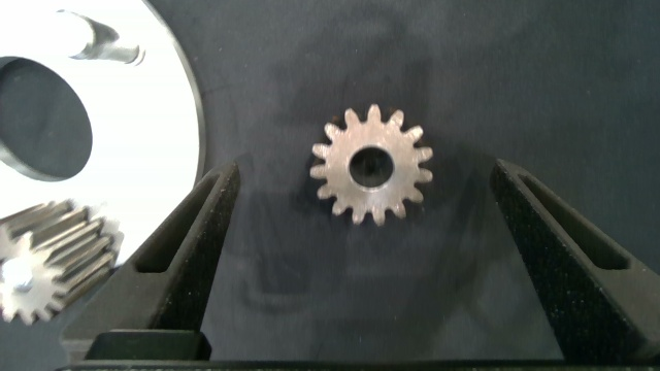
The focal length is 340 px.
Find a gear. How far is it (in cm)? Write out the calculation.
Position in the image: (376, 135)
Endpoints: (370, 211), (374, 105)
Size in pixels = sqrt((374 - 370)**2 + (211 - 105)**2) = 106 px
True size ~ 3.7 cm
Distance from the camera = focal length * true size / size in pixels = 340 * 3.7 / 106 = 11.9 cm
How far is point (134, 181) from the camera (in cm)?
14.0
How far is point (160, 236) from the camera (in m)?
0.087
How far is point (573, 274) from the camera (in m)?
0.080
